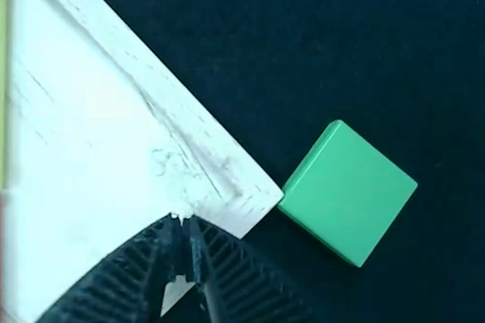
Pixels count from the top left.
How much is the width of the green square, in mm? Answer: Around 37 mm, I'd say.
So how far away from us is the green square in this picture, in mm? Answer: 142 mm from the camera.
